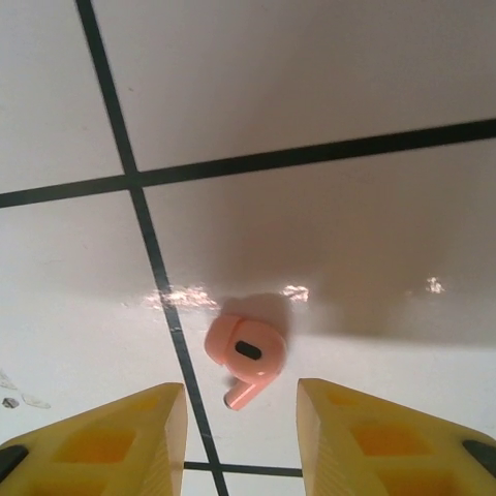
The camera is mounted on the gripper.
If the image were wrongly displayed as its mirror image, which way would one look from the tile seen at (0, 95) to find the pink earbud seen at (244, 345), left or right?

left

To slip past the tile seen at (0, 95) without contact, should the gripper travel along the left or right part of the frame?

right

A horizontal line sweeps up the photo from the bottom edge. Which of the tile seen at (0, 95) or the pink earbud seen at (244, 345) does it touch first?

the pink earbud

